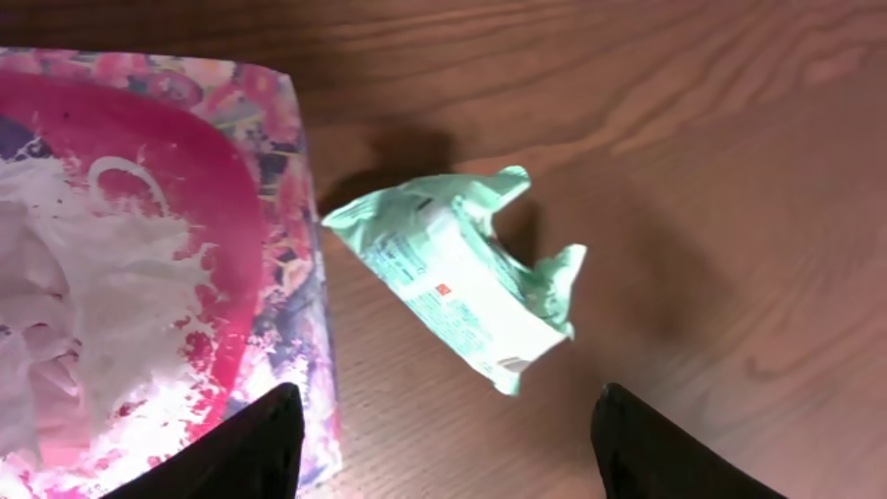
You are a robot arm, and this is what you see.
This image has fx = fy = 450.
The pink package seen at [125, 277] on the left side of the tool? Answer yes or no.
Yes
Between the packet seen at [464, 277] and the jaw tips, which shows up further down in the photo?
In the photo, the jaw tips appear further down.
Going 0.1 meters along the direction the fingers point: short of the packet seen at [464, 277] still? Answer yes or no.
No
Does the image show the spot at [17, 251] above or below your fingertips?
The spot at [17, 251] appears above the fingertips in the image.
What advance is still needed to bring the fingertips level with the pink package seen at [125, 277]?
I'd say 0.7 inches.
